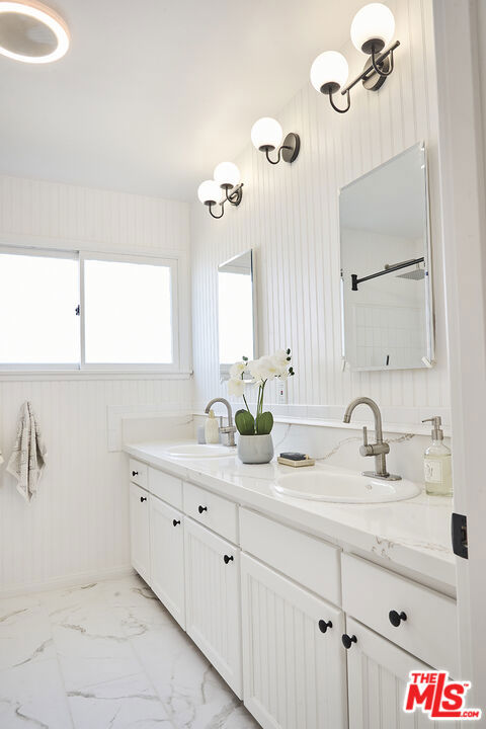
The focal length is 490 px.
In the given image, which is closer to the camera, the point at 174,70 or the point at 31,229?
the point at 174,70

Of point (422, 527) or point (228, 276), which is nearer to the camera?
point (422, 527)

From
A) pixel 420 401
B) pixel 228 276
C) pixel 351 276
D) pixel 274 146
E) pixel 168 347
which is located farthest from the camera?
pixel 168 347

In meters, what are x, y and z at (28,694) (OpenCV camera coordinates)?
(-0.82, 1.26, 1.86)

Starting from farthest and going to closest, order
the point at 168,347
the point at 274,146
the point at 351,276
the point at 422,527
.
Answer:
1. the point at 168,347
2. the point at 274,146
3. the point at 351,276
4. the point at 422,527

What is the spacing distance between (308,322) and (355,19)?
1.06 metres

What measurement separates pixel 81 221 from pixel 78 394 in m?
1.08

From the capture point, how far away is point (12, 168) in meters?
2.78

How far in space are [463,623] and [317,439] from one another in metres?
1.30

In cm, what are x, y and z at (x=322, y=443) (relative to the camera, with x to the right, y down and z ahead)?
(32, 32, 195)

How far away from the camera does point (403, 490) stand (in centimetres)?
134

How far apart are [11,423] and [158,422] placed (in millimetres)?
870

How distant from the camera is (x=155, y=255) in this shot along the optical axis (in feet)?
10.7

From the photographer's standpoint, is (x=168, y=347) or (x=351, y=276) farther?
(x=168, y=347)

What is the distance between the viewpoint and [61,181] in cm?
297

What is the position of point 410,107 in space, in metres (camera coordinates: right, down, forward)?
(0.53, -0.81, 1.54)

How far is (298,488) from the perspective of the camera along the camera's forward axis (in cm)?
166

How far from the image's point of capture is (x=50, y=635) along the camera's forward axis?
7.62ft

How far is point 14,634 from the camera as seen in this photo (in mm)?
2344

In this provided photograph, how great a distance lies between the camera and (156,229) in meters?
3.28

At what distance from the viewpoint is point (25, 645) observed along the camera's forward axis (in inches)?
87.8

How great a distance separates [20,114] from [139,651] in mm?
2485

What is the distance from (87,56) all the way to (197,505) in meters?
1.80
